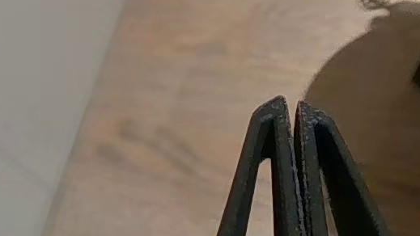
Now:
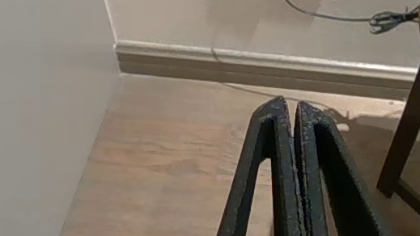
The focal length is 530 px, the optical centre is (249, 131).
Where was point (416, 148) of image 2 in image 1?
out of view
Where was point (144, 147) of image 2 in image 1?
[171, 25]
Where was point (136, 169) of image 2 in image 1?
[162, 47]
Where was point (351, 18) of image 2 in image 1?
out of view
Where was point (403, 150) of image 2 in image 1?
out of view
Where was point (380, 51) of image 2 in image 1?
out of view
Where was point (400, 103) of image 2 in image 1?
out of view
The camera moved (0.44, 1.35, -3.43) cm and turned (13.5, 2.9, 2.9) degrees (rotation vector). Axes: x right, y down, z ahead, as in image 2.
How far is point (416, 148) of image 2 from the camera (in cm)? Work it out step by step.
Same point in image 1: out of view, so can't triangulate
Depth by eye ≈ 102.9 cm
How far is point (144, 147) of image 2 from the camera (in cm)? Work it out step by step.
Same point in image 1: (171, 25)
Lens distortion: small
With the camera's turn undone = (171, 25) rotated by (-13.5, -2.9, -2.9) degrees = (143, 156)
Shift in y = 156 - 147 = 9 px, too small to triangulate
Depth by eye ≈ 105.1 cm
